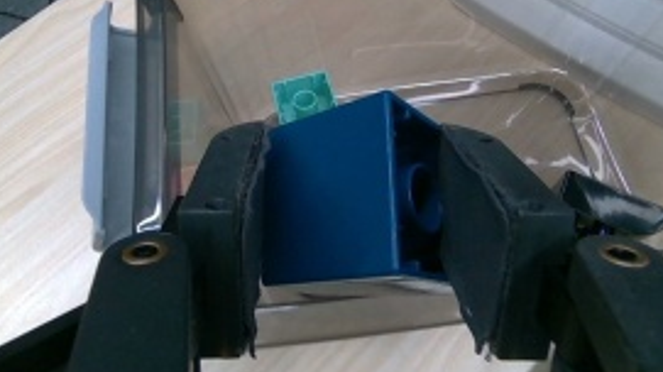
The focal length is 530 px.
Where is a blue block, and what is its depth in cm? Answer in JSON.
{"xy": [353, 197], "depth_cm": 9.2}
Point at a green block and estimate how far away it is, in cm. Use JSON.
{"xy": [302, 94], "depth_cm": 28.8}
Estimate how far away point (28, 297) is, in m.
0.275
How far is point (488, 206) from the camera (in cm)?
7.9
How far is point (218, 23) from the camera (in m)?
0.239
